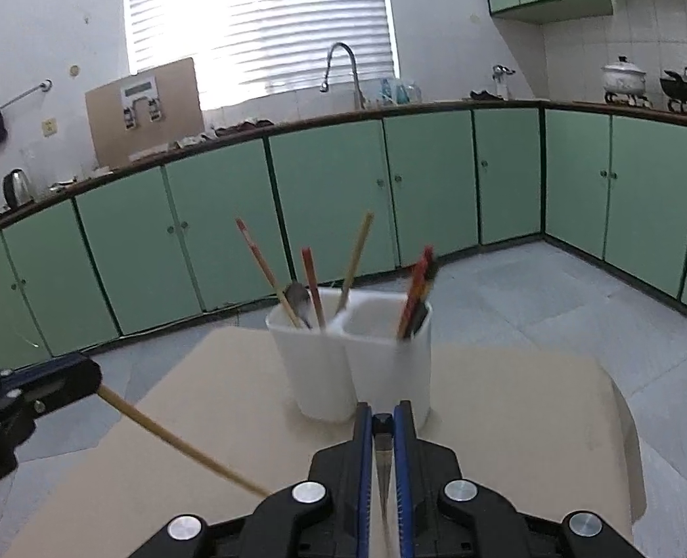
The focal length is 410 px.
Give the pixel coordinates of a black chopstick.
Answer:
(382, 471)

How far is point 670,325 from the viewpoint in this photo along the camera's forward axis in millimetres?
1167

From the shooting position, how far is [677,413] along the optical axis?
81.1cm

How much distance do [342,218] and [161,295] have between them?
2.877 ft

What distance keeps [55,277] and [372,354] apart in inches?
70.86

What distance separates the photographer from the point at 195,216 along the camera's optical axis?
1601mm

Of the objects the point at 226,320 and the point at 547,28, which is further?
the point at 547,28

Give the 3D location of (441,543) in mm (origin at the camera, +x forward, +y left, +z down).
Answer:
(61, -17, 48)

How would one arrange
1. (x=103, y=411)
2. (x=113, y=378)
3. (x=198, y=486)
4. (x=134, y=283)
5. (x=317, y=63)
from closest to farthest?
1. (x=198, y=486)
2. (x=103, y=411)
3. (x=113, y=378)
4. (x=134, y=283)
5. (x=317, y=63)

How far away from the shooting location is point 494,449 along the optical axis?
0.336 meters

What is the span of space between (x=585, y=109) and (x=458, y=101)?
1.970 feet

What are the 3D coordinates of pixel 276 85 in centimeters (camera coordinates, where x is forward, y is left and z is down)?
(197.7, 37.3, -103.9)

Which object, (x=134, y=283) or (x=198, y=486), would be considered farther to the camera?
(x=134, y=283)

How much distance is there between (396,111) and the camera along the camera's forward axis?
1.617m

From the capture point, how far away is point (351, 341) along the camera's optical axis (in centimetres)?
33.7

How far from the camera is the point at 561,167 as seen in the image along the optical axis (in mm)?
1785

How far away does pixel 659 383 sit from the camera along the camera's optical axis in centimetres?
93.7

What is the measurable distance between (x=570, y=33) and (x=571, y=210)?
1285 millimetres
